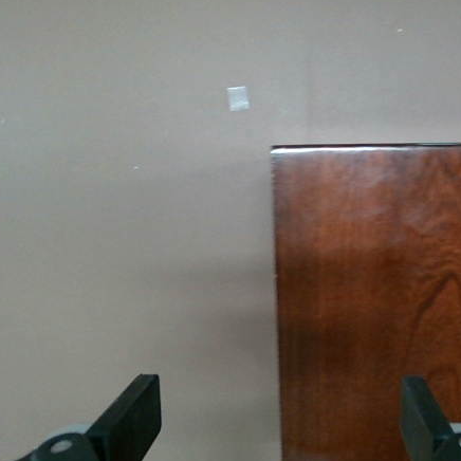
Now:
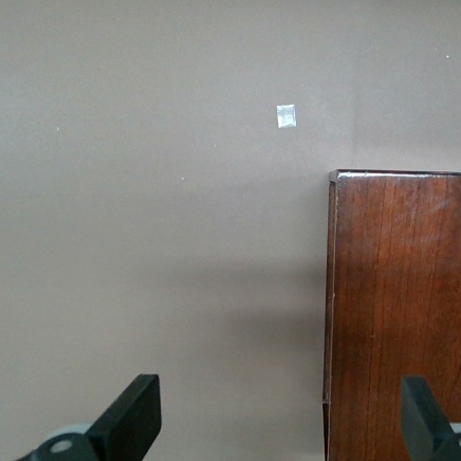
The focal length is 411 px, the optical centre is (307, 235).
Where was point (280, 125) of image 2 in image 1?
[232, 108]
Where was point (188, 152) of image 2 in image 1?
[140, 140]
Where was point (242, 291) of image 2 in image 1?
[203, 279]
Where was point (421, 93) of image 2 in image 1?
[374, 69]
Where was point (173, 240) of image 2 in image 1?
[130, 231]
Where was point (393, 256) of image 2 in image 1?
[334, 233]
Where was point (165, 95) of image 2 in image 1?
[112, 82]
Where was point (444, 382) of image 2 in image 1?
[394, 359]
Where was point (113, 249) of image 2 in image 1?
[69, 242]
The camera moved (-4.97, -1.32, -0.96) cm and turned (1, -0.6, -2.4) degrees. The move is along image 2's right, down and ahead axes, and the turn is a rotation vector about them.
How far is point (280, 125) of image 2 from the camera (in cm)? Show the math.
In image 1: (232, 108)
Lens distortion: small
With the camera's turn undone = (232, 108) rotated by (-1, 0.6, 2.4) degrees = (242, 113)
Shift in x = 242 - 280 = -38 px
Pixels from centre = 242 - 307 = -65 px
Depth = (focal length * move right - pixels from centre * move ahead) / shift = (411 * (-4.97) - (-65) * (-0.96)) / (-38) = (-2042.67 - 62.4) / (-38) = -2105.07 / (-38) = 55.4 cm
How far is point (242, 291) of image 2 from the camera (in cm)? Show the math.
In image 1: (203, 279)
Lens distortion: small
With the camera's turn undone = (203, 279) rotated by (-1, 0.6, 2.4) degrees = (205, 282)
Shift in x = 205 - 242 = -37 px
Pixels from centre = 205 - 307 = -102 px
Depth = (focal length * move right - pixels from centre * move ahead) / shift = (411 * (-4.97) - (-102) * (-0.96)) / (-37) = (-2042.67 - 97.92) / (-37) = -2140.59 / (-37) = 57.9 cm
